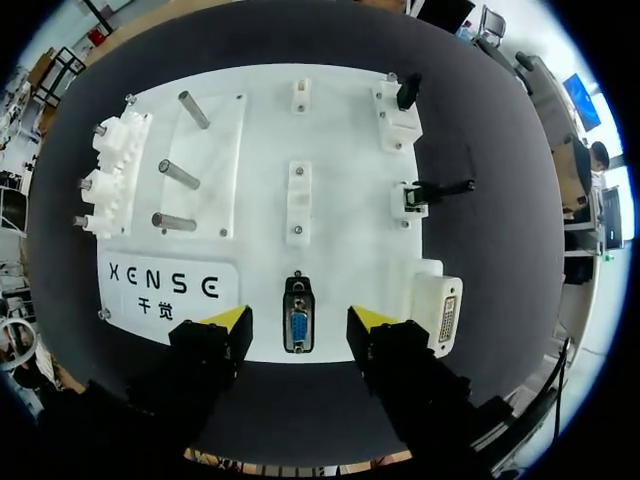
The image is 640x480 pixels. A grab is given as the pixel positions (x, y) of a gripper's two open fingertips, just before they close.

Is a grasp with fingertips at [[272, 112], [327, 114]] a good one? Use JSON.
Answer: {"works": false, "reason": "misses"}

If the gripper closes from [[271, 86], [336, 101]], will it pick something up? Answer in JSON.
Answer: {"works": true}

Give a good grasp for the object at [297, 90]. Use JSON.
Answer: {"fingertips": [[281, 93], [323, 99]]}

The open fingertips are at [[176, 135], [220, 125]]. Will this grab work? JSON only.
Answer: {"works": true}

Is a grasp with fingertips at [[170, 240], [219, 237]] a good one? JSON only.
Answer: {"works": false, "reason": "off_balance"}

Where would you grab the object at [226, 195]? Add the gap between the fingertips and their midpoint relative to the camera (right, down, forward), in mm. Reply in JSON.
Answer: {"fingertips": [[166, 134], [224, 90]], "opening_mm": 56, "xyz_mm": [-86, -93, 124]}

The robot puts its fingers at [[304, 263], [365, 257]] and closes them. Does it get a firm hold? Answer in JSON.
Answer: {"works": false, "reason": "finger_hits_object"}

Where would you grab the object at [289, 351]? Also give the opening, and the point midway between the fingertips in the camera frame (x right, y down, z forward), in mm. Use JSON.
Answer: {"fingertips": [[266, 308], [327, 308]], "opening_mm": 38, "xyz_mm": [-7, 46, 123]}

